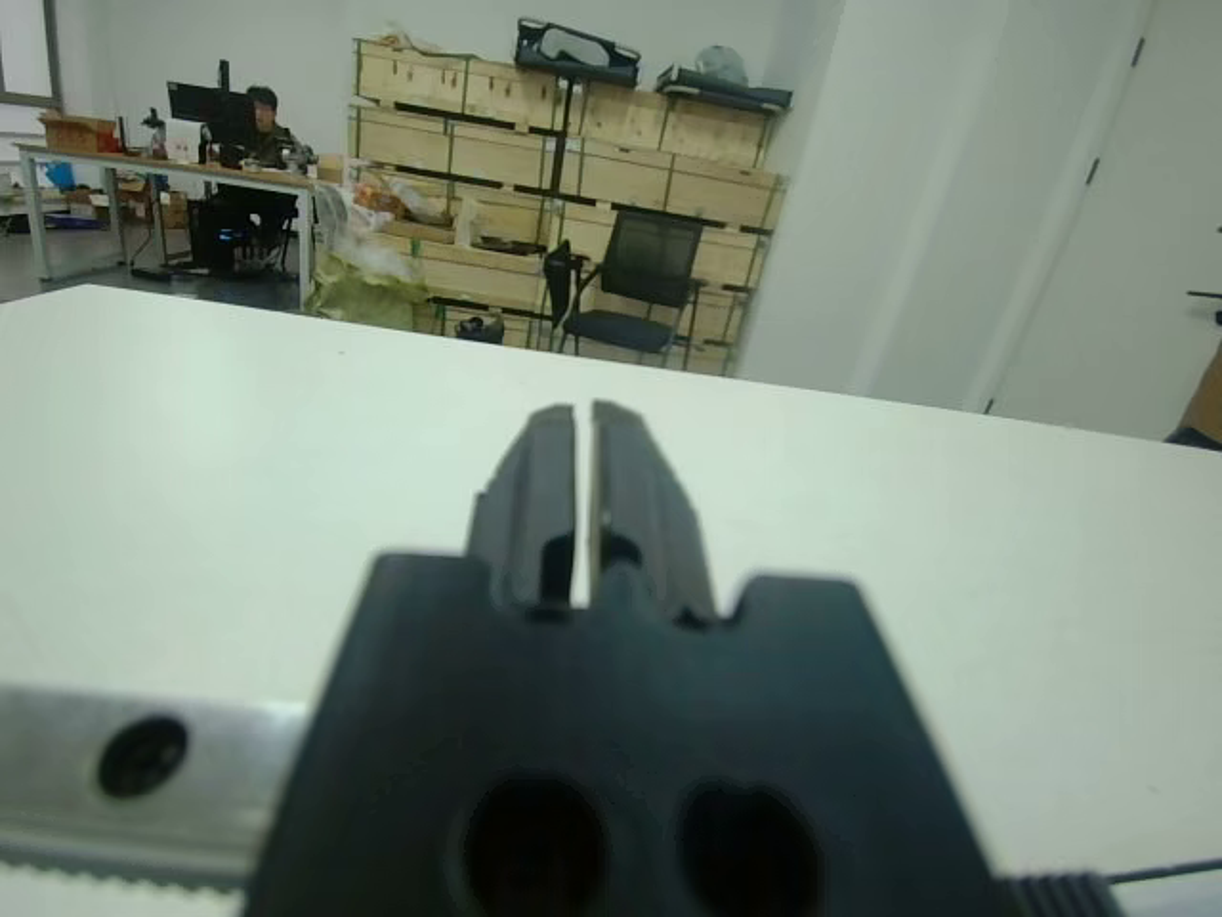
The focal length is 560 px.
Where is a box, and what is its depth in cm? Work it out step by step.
Position in the image: (69, 134)
Opposite edges: (46, 131), (113, 131)
Span in the image = 113 - 46 = 67 px
True span ≈ 30.9 cm
Depth = focal length * true span / span in the image = 560 * 30.9 / 67 = 258.3 cm
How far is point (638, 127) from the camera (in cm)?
277.4
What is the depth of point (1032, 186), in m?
1.960
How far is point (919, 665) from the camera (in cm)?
23.9
